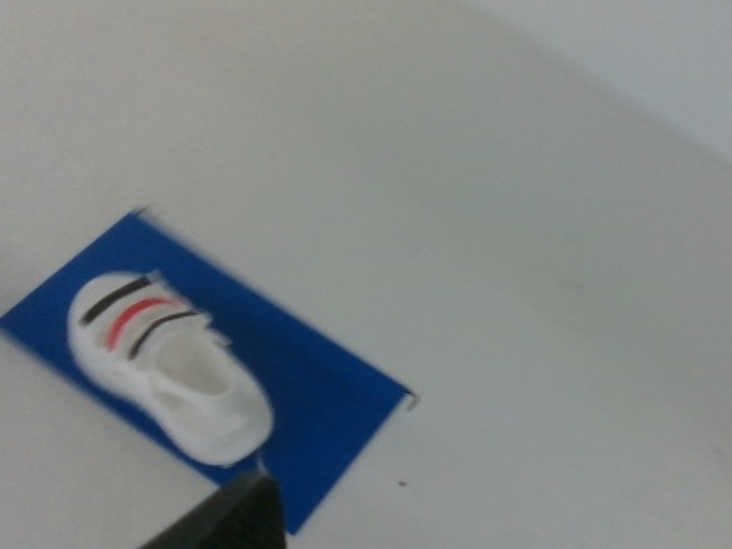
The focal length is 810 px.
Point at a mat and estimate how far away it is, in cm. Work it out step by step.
Position in the image: (317, 392)
Edges: (151, 437), (250, 288)
Span in the image = √((250 - 151)² + (437 - 288)²) = 179 px
True span ≈ 10.2 cm
Depth = focal length × true span / span in the image = 810 × 10.2 / 179 = 46.2 cm
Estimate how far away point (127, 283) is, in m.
0.422
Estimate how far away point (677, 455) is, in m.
0.459
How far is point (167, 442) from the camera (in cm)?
42.0
